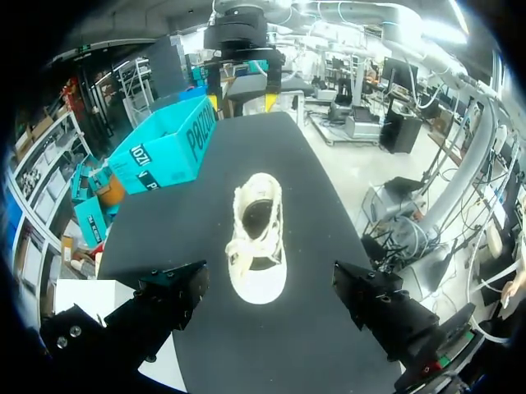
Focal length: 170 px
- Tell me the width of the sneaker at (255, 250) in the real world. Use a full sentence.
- The real-world width of the sneaker at (255, 250) is close to 7.4 centimeters.
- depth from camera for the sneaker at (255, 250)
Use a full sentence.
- The sneaker at (255, 250) has a depth from the camera of 24.3 centimeters.
